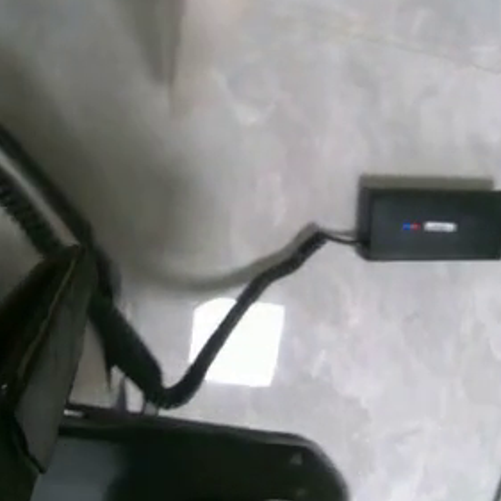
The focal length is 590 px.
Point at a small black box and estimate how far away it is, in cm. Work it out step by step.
Position in the image: (418, 223)
Edges: (433, 188), (433, 259)
Apparent span = 259 - 188 = 71 px
True span: about 9.4 cm
Depth = focal length * true span / apparent span = 590 * 9.4 / 71 = 78.1 cm
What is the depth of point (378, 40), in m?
0.761
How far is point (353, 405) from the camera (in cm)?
86.4
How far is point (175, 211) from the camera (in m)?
0.767
